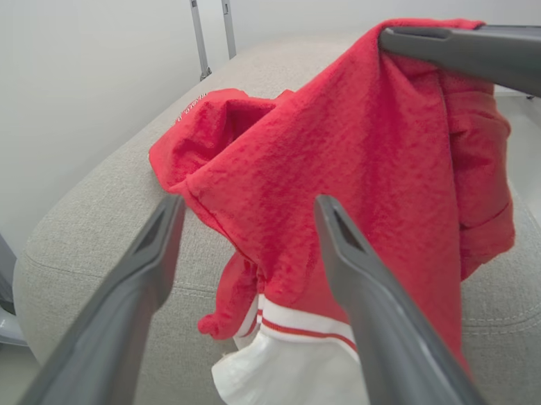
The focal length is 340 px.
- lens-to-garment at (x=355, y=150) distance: 6.4 in
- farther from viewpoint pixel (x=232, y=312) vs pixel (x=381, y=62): pixel (x=232, y=312)
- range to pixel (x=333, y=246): 3.2 in
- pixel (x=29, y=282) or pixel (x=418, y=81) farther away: pixel (x=29, y=282)
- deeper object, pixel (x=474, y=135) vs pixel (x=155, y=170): pixel (x=155, y=170)
